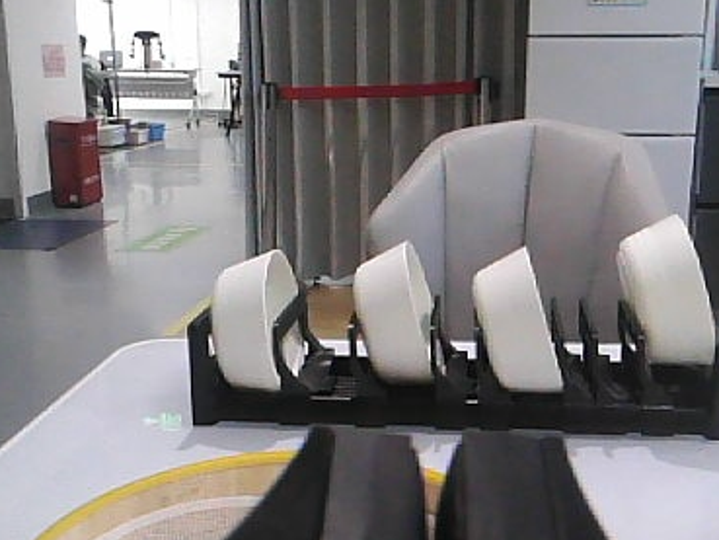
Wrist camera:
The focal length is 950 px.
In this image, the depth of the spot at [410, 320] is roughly 71 cm.
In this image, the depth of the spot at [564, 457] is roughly 11 cm.
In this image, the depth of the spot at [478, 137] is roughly 162 cm.
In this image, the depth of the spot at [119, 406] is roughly 78 cm.
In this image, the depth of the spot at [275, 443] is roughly 70 cm.
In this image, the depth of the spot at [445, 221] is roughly 159 cm.
